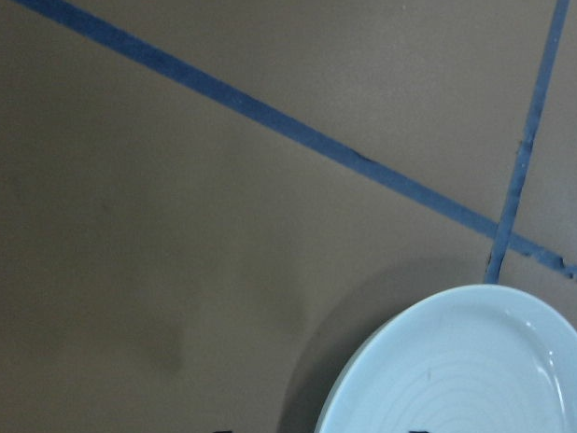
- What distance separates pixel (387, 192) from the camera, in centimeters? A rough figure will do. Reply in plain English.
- 22cm or so.
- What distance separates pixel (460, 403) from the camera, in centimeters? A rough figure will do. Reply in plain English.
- 23cm or so.
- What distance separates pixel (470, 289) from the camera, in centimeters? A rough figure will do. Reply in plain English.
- 21cm or so.
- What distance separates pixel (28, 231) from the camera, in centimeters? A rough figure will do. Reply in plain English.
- 17cm or so.
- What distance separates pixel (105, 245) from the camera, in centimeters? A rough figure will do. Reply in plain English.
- 18cm or so.
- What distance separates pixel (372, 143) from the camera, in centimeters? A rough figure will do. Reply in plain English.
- 22cm or so.
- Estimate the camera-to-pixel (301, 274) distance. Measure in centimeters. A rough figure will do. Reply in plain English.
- About 20cm.
